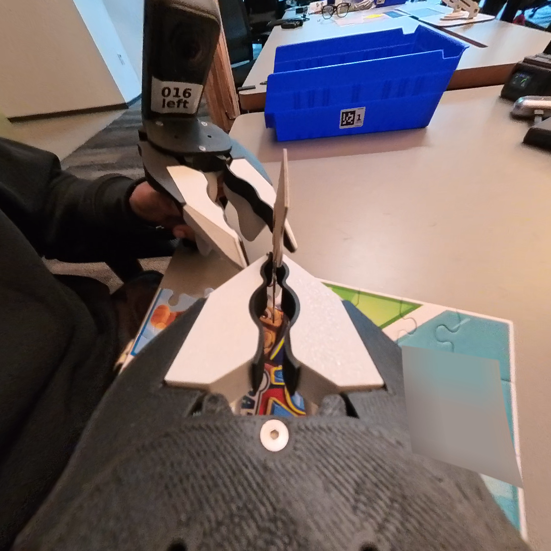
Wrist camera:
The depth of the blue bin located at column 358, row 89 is 36 cm.
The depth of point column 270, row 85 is 36 cm.
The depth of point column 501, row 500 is 13 cm.
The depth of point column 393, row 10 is 110 cm.
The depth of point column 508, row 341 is 15 cm.
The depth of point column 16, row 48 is 269 cm.
